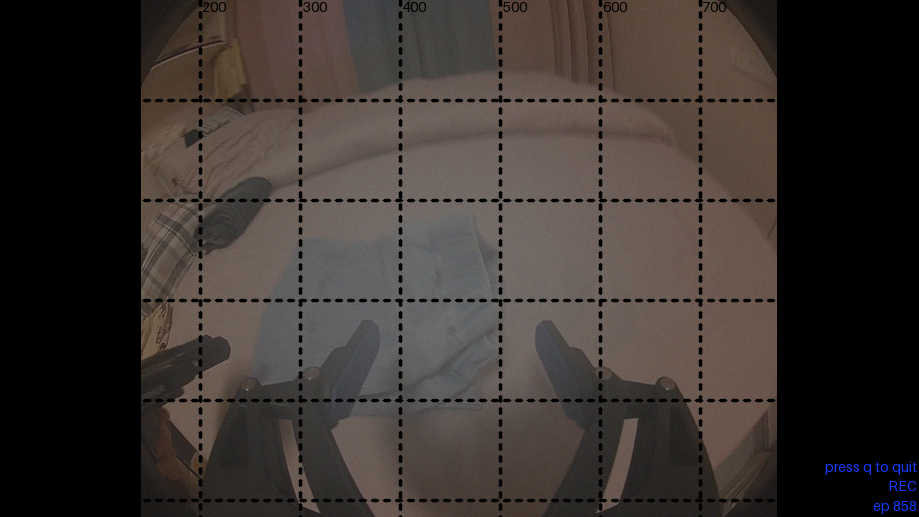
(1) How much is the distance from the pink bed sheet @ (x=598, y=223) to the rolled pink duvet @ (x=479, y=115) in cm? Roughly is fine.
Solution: 39 cm.
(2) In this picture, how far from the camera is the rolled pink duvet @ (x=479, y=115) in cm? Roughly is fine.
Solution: 50 cm.
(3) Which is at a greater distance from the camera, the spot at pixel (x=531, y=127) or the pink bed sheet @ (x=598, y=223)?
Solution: The spot at pixel (x=531, y=127).
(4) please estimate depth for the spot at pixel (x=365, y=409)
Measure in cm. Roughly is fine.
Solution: 15 cm.
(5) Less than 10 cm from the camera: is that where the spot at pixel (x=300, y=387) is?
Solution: Yes.
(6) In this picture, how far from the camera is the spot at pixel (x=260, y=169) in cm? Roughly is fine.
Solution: 54 cm.
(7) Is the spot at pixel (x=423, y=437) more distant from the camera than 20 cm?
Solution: No.
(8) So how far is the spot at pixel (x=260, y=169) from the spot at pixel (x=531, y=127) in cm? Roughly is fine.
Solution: 80 cm.
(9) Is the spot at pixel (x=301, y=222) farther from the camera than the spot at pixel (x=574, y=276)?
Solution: Yes.
